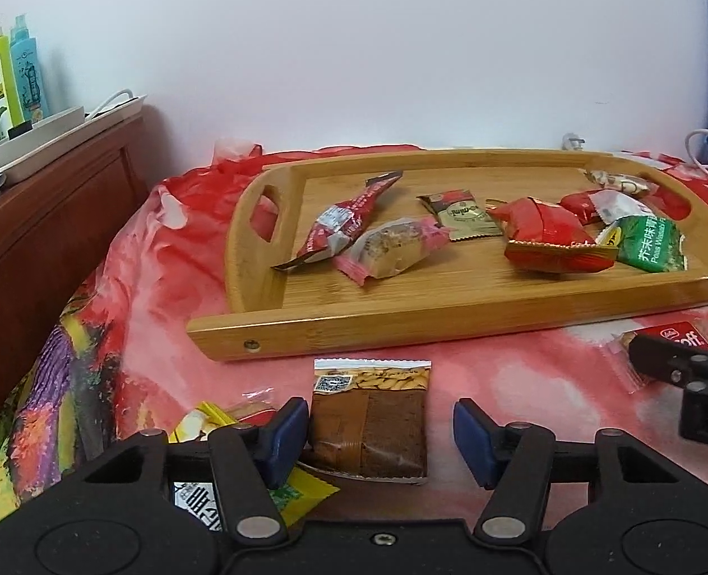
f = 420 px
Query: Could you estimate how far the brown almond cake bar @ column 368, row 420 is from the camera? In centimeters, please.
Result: Approximately 14.6 centimeters
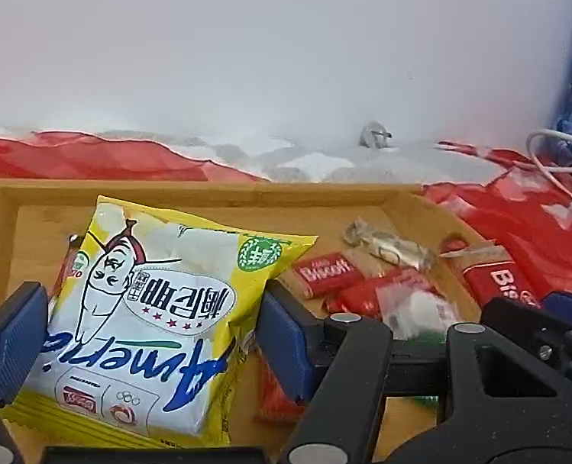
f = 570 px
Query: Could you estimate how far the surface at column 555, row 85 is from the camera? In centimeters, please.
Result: Approximately 73.9 centimeters
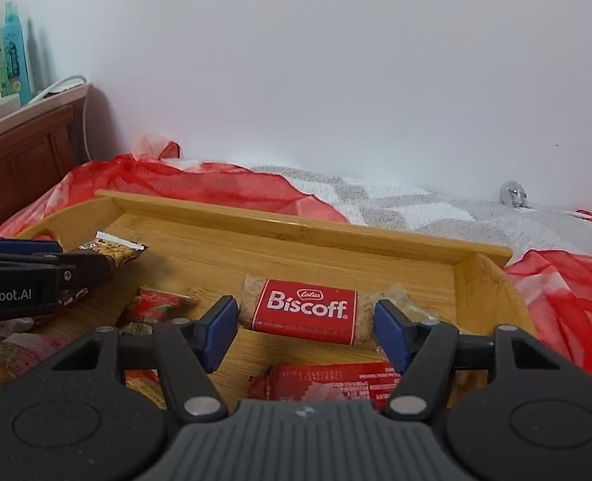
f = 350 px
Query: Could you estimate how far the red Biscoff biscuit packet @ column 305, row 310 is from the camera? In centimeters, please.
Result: Approximately 14.5 centimeters
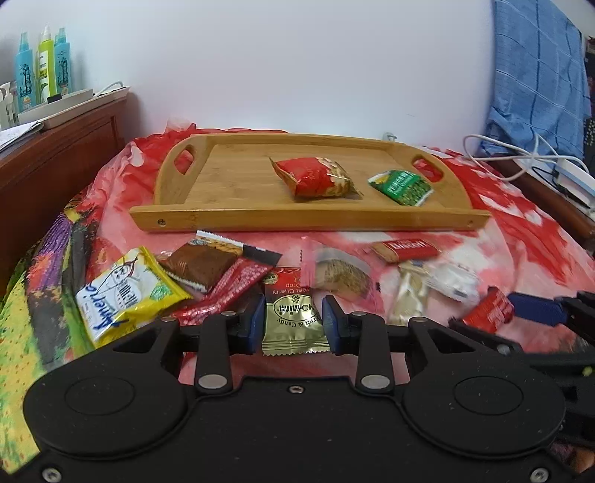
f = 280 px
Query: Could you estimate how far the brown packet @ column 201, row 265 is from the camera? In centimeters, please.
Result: Approximately 18.8 centimeters
